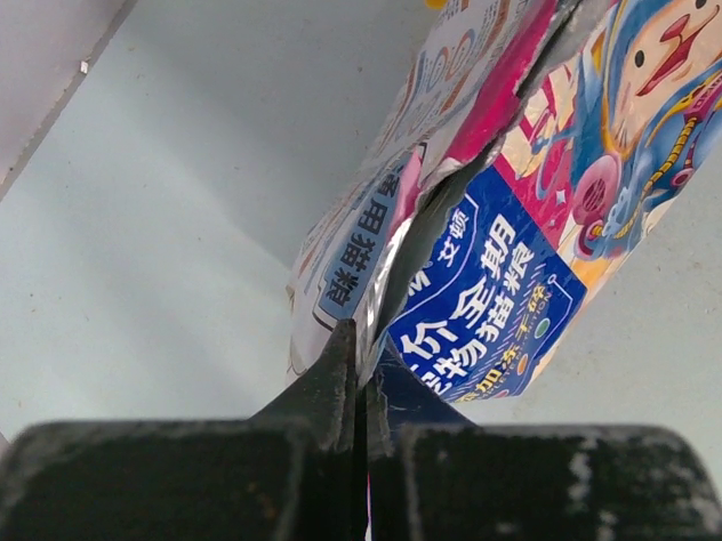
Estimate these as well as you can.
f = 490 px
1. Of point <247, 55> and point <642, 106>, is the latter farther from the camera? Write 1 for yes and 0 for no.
0
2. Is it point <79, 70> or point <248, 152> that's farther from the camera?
point <79, 70>
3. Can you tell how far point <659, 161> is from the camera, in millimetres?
~237 millimeters
